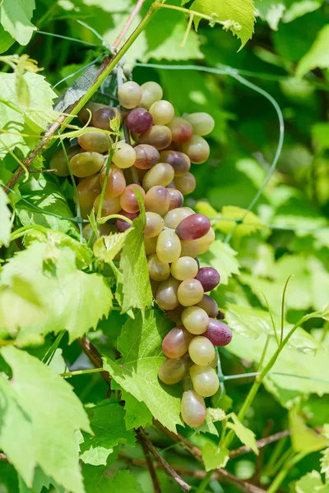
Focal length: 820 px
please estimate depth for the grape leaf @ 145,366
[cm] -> Close to 55.3cm.
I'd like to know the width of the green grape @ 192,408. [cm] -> Something like 1.6cm.
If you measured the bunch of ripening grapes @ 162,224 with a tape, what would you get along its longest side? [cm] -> I'd put the bunch of ripening grapes @ 162,224 at 23.6cm.
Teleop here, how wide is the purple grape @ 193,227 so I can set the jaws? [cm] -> About 1.6cm.
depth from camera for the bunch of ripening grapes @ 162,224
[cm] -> 55.5cm.
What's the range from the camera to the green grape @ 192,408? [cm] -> Roughly 53.6cm.
